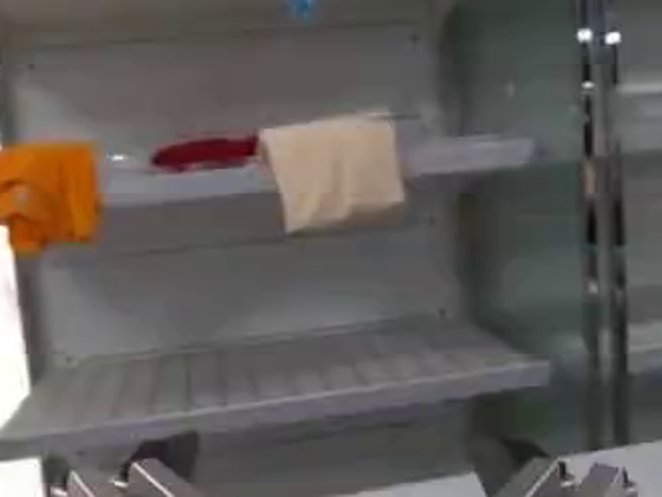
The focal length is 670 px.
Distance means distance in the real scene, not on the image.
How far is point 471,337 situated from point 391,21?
0.675 m

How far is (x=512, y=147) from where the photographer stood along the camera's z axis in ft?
3.591

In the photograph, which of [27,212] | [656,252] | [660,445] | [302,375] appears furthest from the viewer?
[656,252]

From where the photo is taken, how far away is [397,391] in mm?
1073

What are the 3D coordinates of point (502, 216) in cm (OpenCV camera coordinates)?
(31.3, -5.8, 125.0)

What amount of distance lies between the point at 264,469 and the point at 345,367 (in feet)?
1.180

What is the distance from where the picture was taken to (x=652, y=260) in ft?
5.108

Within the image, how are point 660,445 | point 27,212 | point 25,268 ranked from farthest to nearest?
point 25,268 → point 27,212 → point 660,445

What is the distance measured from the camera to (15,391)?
144.7 cm

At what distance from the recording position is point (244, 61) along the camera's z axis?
1370 millimetres

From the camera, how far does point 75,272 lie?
1.304 metres

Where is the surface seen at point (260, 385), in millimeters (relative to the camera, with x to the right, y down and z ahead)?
(-121, 234, 1118)

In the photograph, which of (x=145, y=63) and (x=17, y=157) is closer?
(x=17, y=157)

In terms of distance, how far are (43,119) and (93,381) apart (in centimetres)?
53.2

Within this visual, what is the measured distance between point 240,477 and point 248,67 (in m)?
0.854

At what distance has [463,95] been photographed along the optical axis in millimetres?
1381

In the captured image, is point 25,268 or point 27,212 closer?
point 27,212

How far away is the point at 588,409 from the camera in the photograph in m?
1.033

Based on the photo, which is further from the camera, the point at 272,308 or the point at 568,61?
the point at 272,308

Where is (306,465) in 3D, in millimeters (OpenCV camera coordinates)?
(-53, 464, 1394)

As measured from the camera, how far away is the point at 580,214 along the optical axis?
999 millimetres

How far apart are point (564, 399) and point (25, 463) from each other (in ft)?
3.811

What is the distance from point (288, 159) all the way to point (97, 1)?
47.2cm
